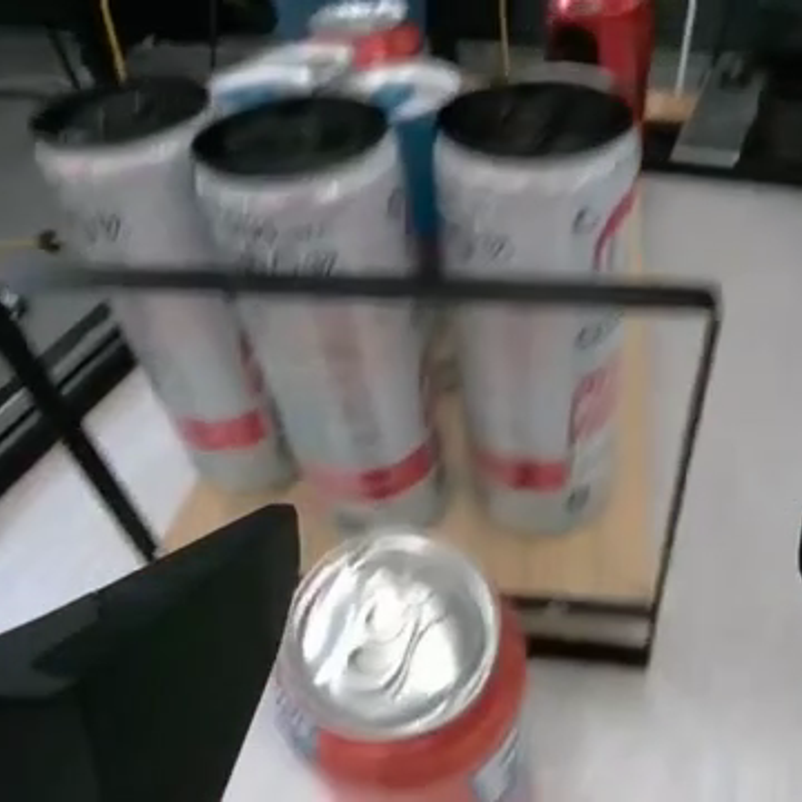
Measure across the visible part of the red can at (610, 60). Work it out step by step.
Actual span ≈ 6.2 cm
Endpoints: (549, 60), (649, 60)
Apparent span = 649 − 549 = 100 px
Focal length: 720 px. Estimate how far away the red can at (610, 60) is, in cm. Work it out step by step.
Depth = focal length × actual span / apparent span = 720 × 6.2 / 100 = 44.6 cm
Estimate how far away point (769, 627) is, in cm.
29.7
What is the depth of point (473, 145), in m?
0.184
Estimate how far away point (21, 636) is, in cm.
6.6
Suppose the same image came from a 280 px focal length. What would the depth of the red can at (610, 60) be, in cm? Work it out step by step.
Depth = focal length × actual span / apparent span = 280 × 6.2 / 100 = 17.4 cm
